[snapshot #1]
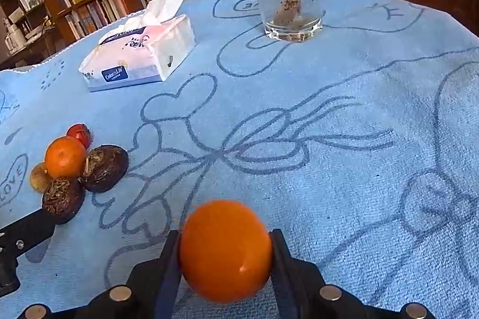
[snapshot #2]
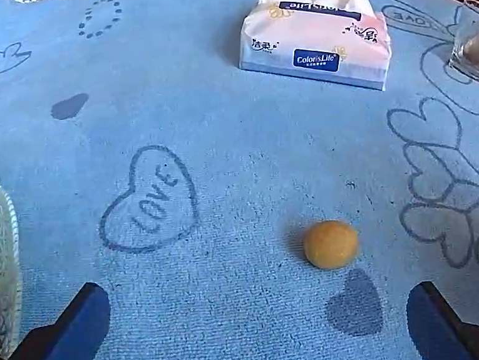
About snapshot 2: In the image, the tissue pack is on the right.
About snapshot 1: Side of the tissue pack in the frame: left.
